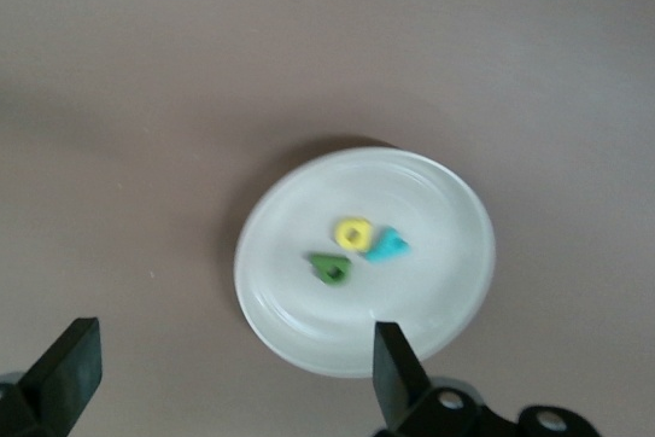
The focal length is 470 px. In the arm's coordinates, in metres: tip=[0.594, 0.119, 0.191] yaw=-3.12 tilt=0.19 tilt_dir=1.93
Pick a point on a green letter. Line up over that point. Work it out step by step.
Green letter: pixel (329, 268)
Spot straight below the gripper: (237, 167)
Error right in the picture: about 0.070 m
Error up in the picture: about -0.085 m
Picture right, in the arm's axes = (cos(yaw), sin(yaw)) = (cos(-3.12), sin(-3.12)) = (-1.000, -0.022)
Picture up, in the arm's axes = (-sin(yaw), cos(yaw)) = (0.022, -1.000)
Move = error right * picture right + error up * picture up = 0.070 * (-1.000, -0.022) + (-0.085) * (0.022, -1.000) = (-0.072, 0.083) m
Goal = tip + move = (0.594, 0.119) + (-0.072, 0.083) = (0.522, 0.202) m
Length of the move = sqrt((-0.072)^2 + 0.083^2) = 0.110 m
Already lined up (within 0.02 m)? 0.110 >= 0.02, so no
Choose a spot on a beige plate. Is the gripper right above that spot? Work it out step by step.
Beige plate: pixel (431, 203)
Spot straight below the gripper: (237, 167)
Error right in the picture: about 0.147 m
Error up in the picture: about -0.031 m
Picture right, in the arm's axes = (cos(yaw), sin(yaw)) = (cos(-3.12), sin(-3.12)) = (-1.000, -0.022)
Picture up, in the arm's axes = (-sin(yaw), cos(yaw)) = (0.022, -1.000)
Move = error right * picture right + error up * picture up = 0.147 * (-1.000, -0.022) + (-0.031) * (0.022, -1.000) = (-0.148, 0.028) m
Goal = tip + move = (0.594, 0.119) + (-0.148, 0.028) = (0.446, 0.147) m
Length of the move = sqrt((-0.148)^2 + 0.028^2) = 0.151 m
Lined up (within 0.02 m)? 0.151 >= 0.02, so no
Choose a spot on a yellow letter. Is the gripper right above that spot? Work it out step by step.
Yellow letter: pixel (351, 232)
Spot straight below the gripper: (237, 167)
Error right in the picture: about 0.087 m
Error up in the picture: about -0.055 m
Picture right, in the arm's axes = (cos(yaw), sin(yaw)) = (cos(-3.12), sin(-3.12)) = (-1.000, -0.022)
Picture up, in the arm's axes = (-sin(yaw), cos(yaw)) = (0.022, -1.000)
Move = error right * picture right + error up * picture up = 0.087 * (-1.000, -0.022) + (-0.055) * (0.022, -1.000) = (-0.088, 0.053) m
Goal = tip + move = (0.594, 0.119) + (-0.088, 0.053) = (0.506, 0.172) m
Length of the move = sqrt((-0.088)^2 + 0.053^2) = 0.103 m
Lined up (within 0.02 m)? 0.103 >= 0.02, so no
